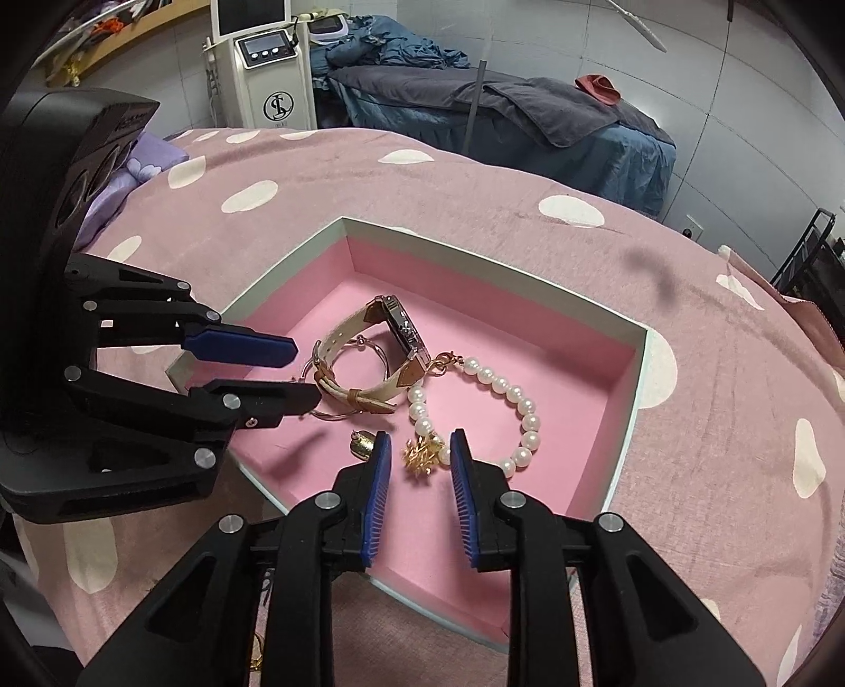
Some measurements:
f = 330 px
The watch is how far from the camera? Approx. 16.3 cm.
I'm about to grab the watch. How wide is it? Approx. 5.3 cm.
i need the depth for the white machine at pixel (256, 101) Approx. 86.4 cm.
